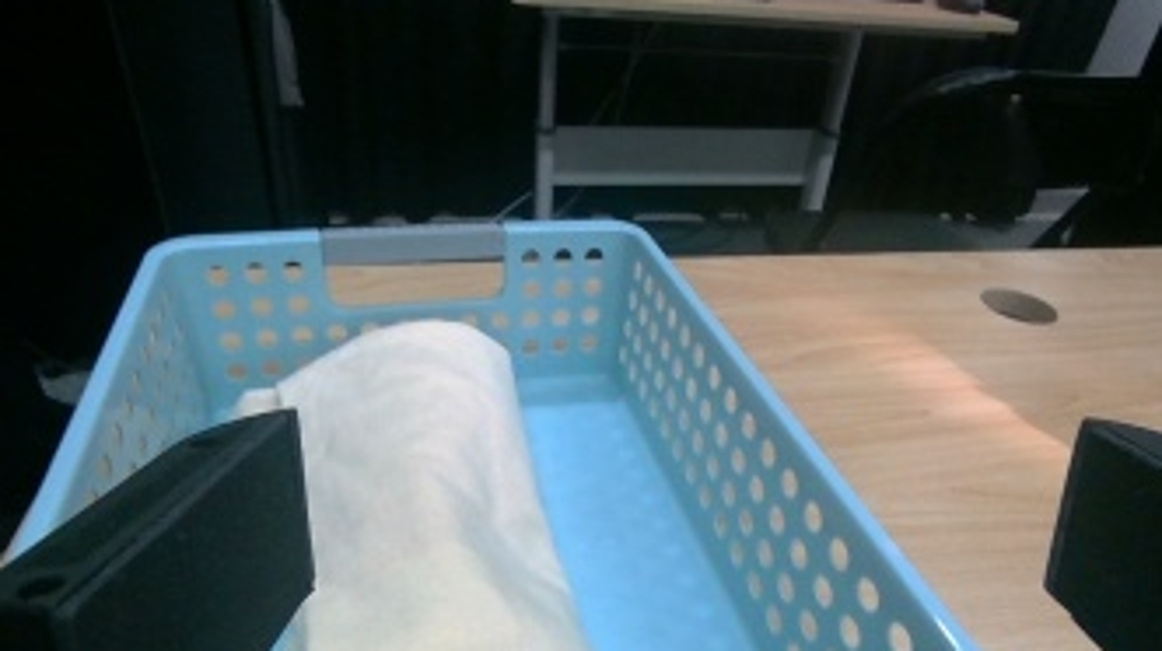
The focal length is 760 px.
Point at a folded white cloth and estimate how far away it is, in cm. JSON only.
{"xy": [439, 551], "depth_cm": 22.9}
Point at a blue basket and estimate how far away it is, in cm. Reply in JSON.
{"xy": [841, 551], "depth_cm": 21.5}
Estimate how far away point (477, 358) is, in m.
0.33
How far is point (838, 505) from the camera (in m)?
0.21
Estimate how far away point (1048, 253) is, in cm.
60.0
